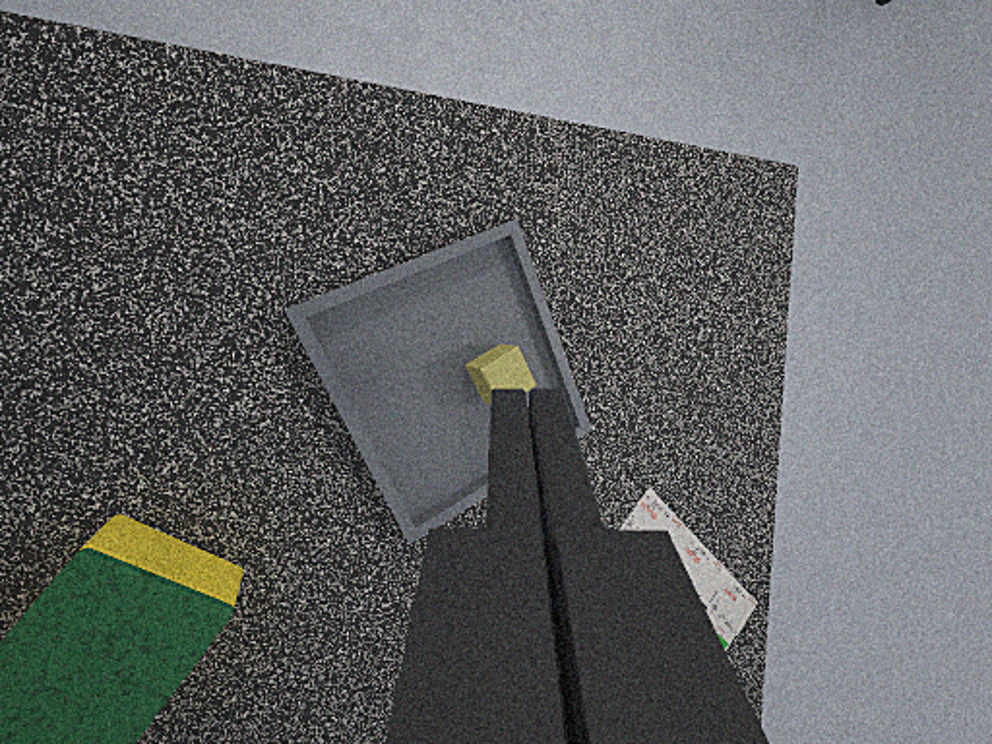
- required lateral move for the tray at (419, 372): left
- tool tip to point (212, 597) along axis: 0.6 cm
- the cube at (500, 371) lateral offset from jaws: left 0.9 cm
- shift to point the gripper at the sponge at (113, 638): left 17.5 cm, then down 10.3 cm
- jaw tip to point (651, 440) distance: 23.5 cm
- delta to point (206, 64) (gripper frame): left 15.3 cm, then up 12.8 cm, then forward 11.8 cm
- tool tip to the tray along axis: 10.8 cm
